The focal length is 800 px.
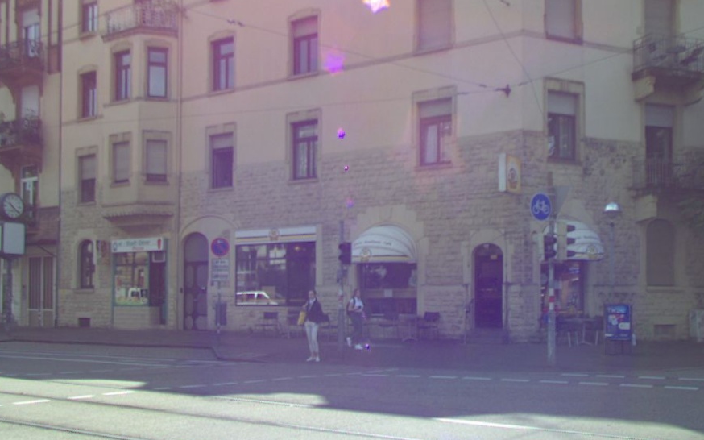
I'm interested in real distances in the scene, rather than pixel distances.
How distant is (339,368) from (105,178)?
17069mm

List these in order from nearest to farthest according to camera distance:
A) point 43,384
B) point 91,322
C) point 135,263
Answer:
point 43,384 → point 91,322 → point 135,263

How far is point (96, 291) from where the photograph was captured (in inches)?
1286

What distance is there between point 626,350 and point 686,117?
862cm

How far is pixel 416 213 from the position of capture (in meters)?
24.4

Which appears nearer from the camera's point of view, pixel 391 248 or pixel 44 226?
pixel 391 248

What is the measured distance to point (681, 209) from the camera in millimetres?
24705

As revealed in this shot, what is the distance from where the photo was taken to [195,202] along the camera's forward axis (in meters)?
29.7

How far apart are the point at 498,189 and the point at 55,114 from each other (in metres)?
21.2

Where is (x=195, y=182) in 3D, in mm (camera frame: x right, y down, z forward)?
(-5784, -1306, 29850)

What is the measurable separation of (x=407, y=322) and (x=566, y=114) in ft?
24.8

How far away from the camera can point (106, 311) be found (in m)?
32.0

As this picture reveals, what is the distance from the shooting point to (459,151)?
23.6 meters

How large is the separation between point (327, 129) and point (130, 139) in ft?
27.6

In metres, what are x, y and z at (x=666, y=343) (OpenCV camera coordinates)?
(9.11, 3.49, 23.12)

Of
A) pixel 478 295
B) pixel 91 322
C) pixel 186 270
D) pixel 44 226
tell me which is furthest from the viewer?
pixel 44 226

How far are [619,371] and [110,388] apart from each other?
10048mm

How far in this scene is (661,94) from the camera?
24865 millimetres

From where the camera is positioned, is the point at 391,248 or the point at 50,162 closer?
the point at 391,248

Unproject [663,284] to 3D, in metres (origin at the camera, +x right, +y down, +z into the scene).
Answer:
(9.41, 1.92, 24.22)

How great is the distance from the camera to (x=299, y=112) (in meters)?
27.2

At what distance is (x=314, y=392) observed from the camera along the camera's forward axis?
38.5 ft

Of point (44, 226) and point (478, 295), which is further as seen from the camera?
point (44, 226)
